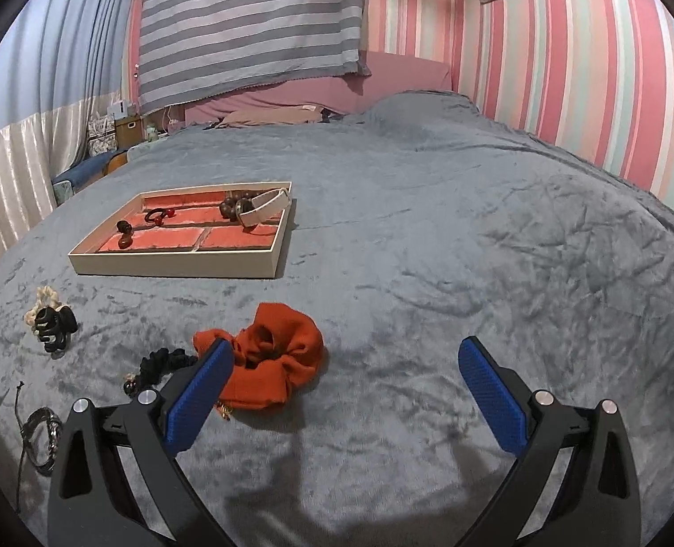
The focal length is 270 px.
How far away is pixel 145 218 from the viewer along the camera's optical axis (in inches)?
16.09

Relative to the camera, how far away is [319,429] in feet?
0.556

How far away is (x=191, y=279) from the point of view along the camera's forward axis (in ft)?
0.925

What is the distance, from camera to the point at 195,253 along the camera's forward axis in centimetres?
26.8

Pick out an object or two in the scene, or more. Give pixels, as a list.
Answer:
- orange scrunchie (273, 358)

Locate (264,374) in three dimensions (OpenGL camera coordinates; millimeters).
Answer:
(-44, -62, -156)

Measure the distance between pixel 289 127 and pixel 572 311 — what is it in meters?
1.412

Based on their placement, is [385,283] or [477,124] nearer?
[385,283]

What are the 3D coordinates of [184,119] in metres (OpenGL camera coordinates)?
(-1.155, 1.142, -1.596)

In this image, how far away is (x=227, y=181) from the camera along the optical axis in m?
0.568

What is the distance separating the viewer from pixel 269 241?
0.357 m

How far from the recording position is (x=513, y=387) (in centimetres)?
7.1

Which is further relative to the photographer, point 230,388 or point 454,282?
point 454,282

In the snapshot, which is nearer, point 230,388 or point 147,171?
point 230,388

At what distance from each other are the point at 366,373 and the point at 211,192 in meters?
0.432

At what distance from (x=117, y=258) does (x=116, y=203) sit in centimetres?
38.5

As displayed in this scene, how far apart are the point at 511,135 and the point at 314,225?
99.1 cm

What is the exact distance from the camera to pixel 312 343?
0.185 meters
